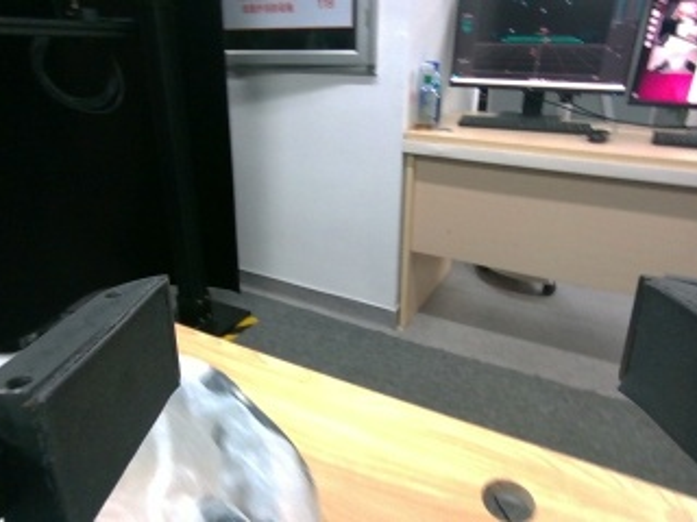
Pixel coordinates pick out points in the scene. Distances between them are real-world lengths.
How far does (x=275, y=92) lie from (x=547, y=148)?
92.1 centimetres

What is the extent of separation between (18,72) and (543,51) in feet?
5.16

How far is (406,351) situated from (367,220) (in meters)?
0.48

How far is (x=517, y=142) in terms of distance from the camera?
4.555 feet

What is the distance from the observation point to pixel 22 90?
1.26 meters

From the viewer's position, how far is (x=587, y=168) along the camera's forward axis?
50.03 inches

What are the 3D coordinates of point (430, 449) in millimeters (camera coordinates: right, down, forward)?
(88, 202, 503)

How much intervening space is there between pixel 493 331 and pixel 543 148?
712 millimetres

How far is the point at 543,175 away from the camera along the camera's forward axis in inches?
52.89

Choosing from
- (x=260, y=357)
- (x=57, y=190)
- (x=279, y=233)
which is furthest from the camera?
(x=279, y=233)

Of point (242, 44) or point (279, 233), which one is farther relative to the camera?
point (279, 233)

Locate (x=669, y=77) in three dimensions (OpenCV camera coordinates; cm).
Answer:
(97.0, -55.6, 140.2)

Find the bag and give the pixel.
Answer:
(212, 457)

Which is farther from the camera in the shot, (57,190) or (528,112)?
(528,112)

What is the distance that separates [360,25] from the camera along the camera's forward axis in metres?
1.41

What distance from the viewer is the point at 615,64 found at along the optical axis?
1483 millimetres

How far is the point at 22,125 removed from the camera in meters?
1.28

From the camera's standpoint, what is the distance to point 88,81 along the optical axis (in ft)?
4.57
